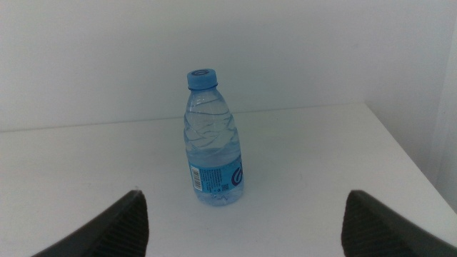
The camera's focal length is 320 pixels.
<question>How far is the bottle seen at column 211, row 140 from my fingertips? I need it in cm.</question>
<answer>23.8</answer>
